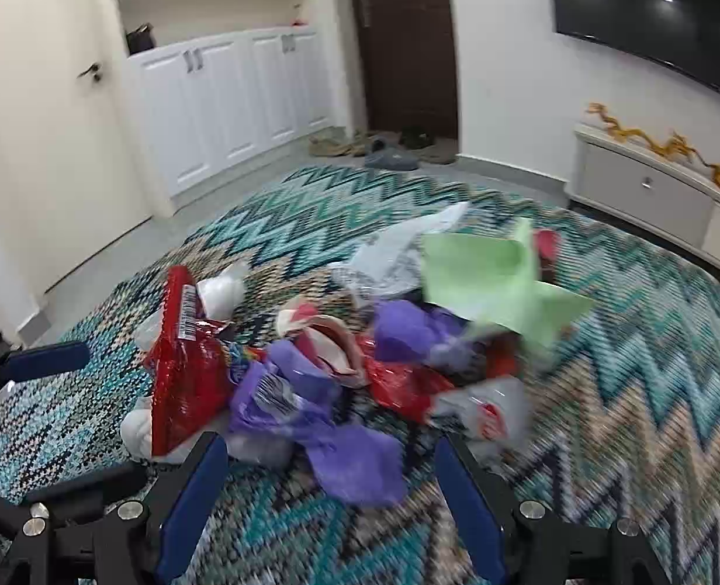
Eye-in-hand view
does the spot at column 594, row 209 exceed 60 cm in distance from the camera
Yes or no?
Yes
